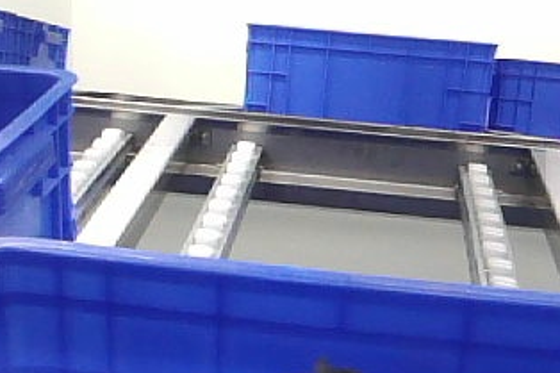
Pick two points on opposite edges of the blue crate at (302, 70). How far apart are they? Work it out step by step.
True size ≈ 42.6 cm
Opposite edges: (248, 68), (490, 88)
Size in the image = √((490 - 248)² + (88 - 68)²) = 243 px
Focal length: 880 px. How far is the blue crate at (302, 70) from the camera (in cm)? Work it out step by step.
Distance = focal length × true size / size in the image = 880 × 42.6 / 243 = 154.3 cm
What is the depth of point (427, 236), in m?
1.085
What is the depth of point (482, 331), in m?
0.488
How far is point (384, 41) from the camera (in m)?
1.537
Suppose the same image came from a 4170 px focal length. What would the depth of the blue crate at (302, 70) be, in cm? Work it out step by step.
Distance = focal length × true size / size in the image = 4170 × 42.6 / 243 = 731.0 cm
